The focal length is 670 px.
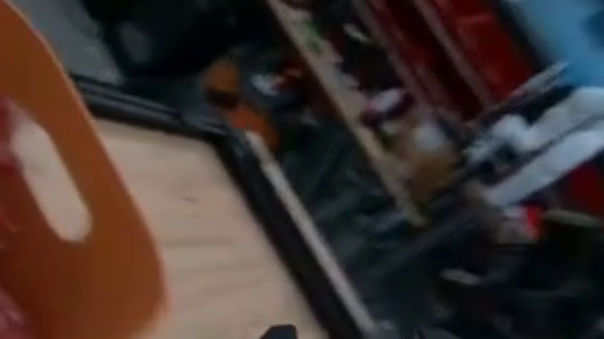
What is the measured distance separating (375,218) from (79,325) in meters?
3.375

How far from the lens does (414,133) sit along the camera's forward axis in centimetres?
321.4

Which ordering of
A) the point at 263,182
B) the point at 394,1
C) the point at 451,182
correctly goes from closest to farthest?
the point at 263,182 < the point at 451,182 < the point at 394,1

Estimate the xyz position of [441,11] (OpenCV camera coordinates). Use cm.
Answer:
(79.7, -89.5, 394.3)

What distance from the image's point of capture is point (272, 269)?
2.391ft

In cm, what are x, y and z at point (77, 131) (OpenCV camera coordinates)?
(-10.3, -1.7, 31.1)

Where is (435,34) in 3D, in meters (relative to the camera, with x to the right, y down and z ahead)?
(0.767, -0.771, 3.959)

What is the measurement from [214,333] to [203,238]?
11.4cm

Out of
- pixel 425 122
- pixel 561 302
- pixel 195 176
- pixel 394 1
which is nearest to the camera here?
pixel 561 302

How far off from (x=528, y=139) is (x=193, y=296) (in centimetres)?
230.4

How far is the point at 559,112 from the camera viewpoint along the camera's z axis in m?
2.544

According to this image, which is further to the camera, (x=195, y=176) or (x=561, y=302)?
(x=195, y=176)

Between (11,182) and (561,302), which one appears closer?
(11,182)

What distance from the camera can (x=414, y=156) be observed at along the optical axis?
312.6 cm

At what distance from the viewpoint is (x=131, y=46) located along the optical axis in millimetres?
3070

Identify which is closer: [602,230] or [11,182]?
[11,182]

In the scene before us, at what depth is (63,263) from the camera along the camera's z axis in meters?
0.299

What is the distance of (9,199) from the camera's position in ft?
1.026

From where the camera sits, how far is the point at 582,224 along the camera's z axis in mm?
578

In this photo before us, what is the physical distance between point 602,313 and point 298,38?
2648 millimetres

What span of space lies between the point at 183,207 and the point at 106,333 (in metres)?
0.366

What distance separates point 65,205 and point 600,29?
179.29 inches

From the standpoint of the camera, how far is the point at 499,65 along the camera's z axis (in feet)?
13.153
